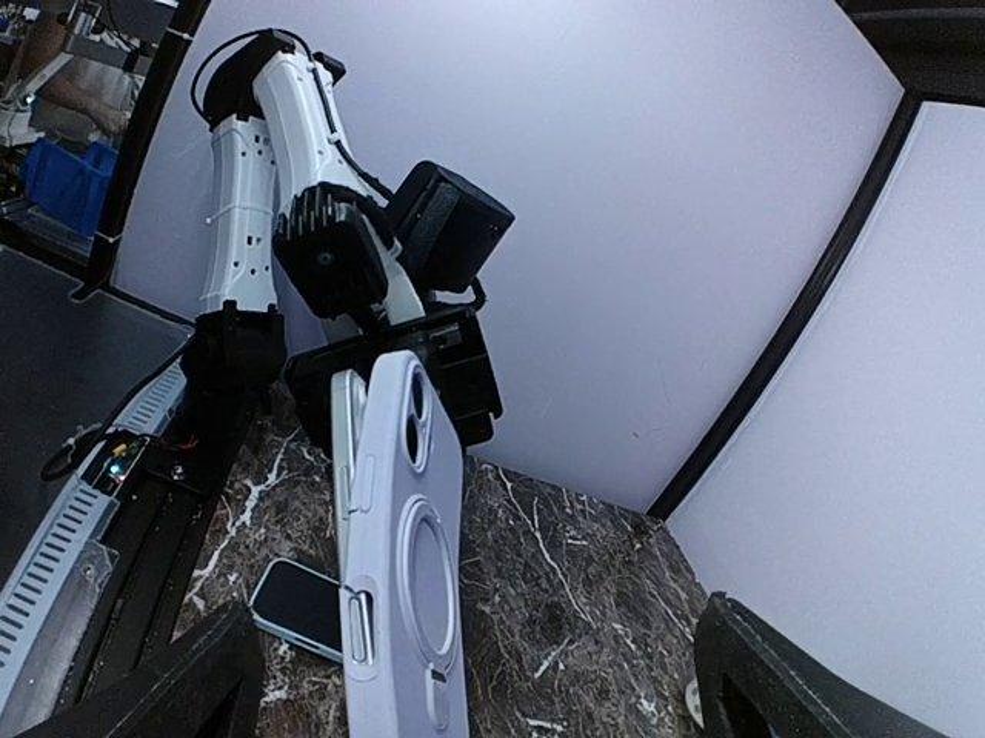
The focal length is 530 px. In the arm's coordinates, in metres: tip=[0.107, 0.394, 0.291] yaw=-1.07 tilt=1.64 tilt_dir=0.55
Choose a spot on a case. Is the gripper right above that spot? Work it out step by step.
Case: at (402, 623)
Going straight down, the gripper lands at: (412, 707)
Gap right in the image ≈ -0.006 m
Gap up in the image ≈ 0.022 m
Image right, in the arm's axes = (cos(yaw), sin(yaw)) = (cos(-1.07), sin(-1.07)) = (0.480, -0.877)
Image up, in the arm's axes = (-sin(yaw), cos(yaw)) = (0.877, 0.480)
Move = gap right × image right + gap up × image up = -0.006 × (0.480, -0.877) + 0.022 × (0.877, 0.480) = (0.016, 0.016) m
Target = tip + move = (0.107, 0.394) + (0.016, 0.016) = (0.123, 0.410) m
Distance to move = √(0.016² + 0.016²) = 0.023 m
Lined up (within 0.02 m)? 0.023 ≥ 0.02, so no
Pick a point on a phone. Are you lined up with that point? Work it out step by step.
Phone: at (296, 600)
Going straight down, the gripper lands at: (412, 707)
Gap right in the image ≈ -0.017 m
Gap up in the image ≈ 0.219 m
Image right, in the arm's axes = (cos(yaw), sin(yaw)) = (cos(-1.07), sin(-1.07)) = (0.480, -0.877)
Image up, in the arm's axes = (-sin(yaw), cos(yaw)) = (0.877, 0.480)
Move = gap right × image right + gap up × image up = -0.017 × (0.480, -0.877) + 0.219 × (0.877, 0.480) = (0.184, 0.120) m
Target = tip + move = (0.107, 0.394) + (0.184, 0.120) = (0.291, 0.514) m
Distance to move = √(0.184² + 0.120²) = 0.220 m
Lined up (within 0.02 m)? 0.220 ≥ 0.02, so no
